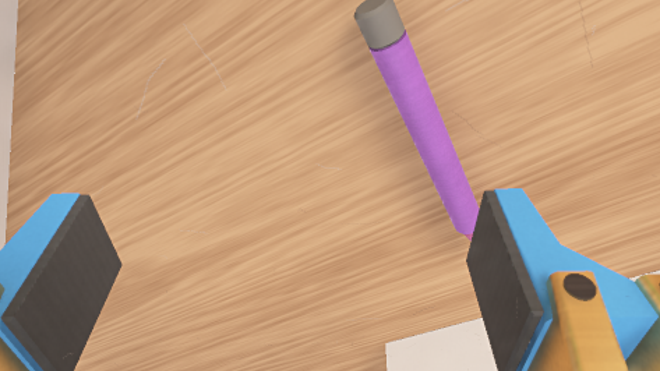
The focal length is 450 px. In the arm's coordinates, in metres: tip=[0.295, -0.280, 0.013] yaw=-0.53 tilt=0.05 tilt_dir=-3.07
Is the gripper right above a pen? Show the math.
Pen: pixel (417, 106)
Where the gripper would land: (310, 92)
Offset right in the picture ≈ 0.031 m
Offset up in the picture ≈ 0.003 m
Picture right, in the arm's axes = (cos(yaw), sin(yaw)) = (cos(-0.53), sin(-0.53)) = (0.863, -0.506)
Picture up, in the arm's axes = (-sin(yaw), cos(yaw)) = (0.506, 0.863)
Move = offset right × picture right + offset up × picture up = 0.031 × (0.863, -0.506) + 0.003 × (0.506, 0.863) = (0.028, -0.013) m
New position = tip + move = (0.295, -0.280) + (0.028, -0.013) = (0.323, -0.293) m
Length of the move = √(0.028² + (-0.013)²) = 0.031 m
Lined up (within 0.02 m)? 0.031 ≥ 0.02, so no
